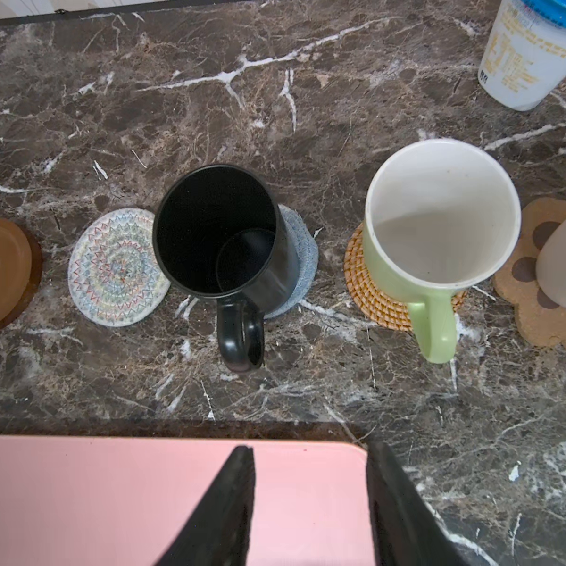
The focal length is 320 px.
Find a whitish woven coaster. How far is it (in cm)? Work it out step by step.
Position in the image: (115, 267)
Endpoints: (102, 215), (128, 325)
Apparent size = √((128 − 102)² + (325 − 215)²) = 113 px
Actual size ≈ 10.7 cm
Distance = focal length × actual size / apparent size = 320 × 10.7 / 113 = 30.3 cm
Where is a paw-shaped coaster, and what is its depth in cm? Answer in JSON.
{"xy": [530, 289], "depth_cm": 26.1}
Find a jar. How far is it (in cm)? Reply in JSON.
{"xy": [545, 49], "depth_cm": 23.8}
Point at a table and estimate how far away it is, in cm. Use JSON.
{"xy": [348, 98], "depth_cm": 32.2}
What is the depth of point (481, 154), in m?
0.18
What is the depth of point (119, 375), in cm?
28.5
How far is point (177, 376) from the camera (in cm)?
28.1
